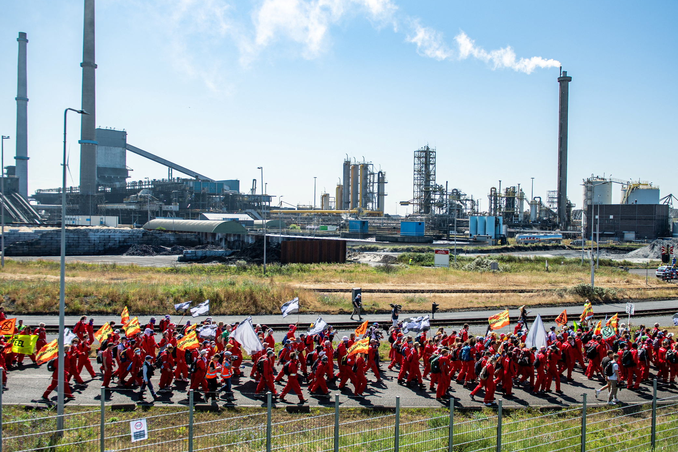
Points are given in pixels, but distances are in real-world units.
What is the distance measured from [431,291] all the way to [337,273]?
10546 millimetres

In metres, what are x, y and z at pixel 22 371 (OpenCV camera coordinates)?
(-8.79, 4.06, 14.34)

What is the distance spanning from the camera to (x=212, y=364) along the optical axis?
1183 centimetres

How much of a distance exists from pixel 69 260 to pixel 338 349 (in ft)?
141

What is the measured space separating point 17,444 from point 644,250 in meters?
68.8

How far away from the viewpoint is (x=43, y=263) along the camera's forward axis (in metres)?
41.5

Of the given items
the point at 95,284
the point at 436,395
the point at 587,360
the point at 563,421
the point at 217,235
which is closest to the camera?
the point at 563,421

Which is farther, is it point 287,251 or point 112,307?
point 287,251

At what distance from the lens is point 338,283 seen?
34531 millimetres

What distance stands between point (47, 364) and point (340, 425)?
29.5 feet

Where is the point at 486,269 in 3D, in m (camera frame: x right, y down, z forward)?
(13.28, 3.97, 44.02)

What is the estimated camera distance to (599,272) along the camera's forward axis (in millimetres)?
41493

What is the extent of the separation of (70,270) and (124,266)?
15.5 feet

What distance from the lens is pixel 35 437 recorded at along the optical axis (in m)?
8.60

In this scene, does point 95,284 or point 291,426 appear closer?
point 291,426

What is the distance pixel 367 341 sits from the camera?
12.3 meters

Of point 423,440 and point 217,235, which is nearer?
point 423,440

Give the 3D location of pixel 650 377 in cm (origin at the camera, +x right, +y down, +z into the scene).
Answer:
(936, 454, 1442)

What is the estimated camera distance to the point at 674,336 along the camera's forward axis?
19.9 meters

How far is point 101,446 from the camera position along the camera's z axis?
6.69 meters

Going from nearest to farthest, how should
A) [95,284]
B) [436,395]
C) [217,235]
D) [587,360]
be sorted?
[436,395], [587,360], [95,284], [217,235]

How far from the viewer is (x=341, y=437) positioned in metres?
8.84

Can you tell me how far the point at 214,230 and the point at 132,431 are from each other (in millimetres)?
55997
